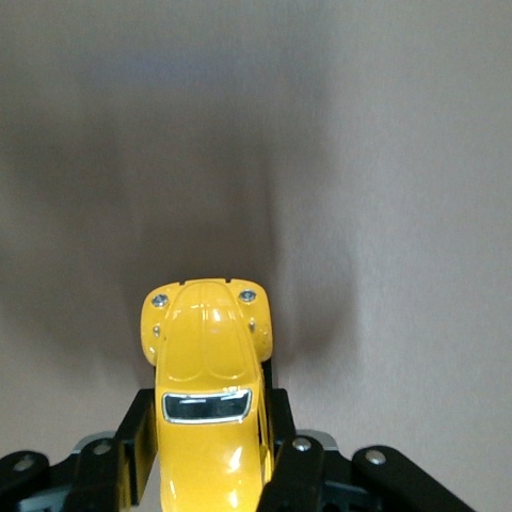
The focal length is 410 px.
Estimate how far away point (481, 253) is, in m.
0.16
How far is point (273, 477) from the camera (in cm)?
9.4
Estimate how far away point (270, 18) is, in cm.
14.8
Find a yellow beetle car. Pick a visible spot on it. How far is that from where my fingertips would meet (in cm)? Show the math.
Where the fingertips would meet: pixel (213, 408), depth ≈ 16.4 cm
Yellow beetle car: pixel (206, 328), depth ≈ 13.3 cm
Forward = object depth - fingertip depth = 13.3 - 16.4 = -3.1 cm
Right of the fingertips ≈ 0.0 cm
Down from the fingertips ≈ -3.7 cm
Total distance = sqrt(forward^2 + right^2 + down^2) = sqrt((-3.1)^2 + 0.0^2 + (-3.7)^2) = 4.8 cm
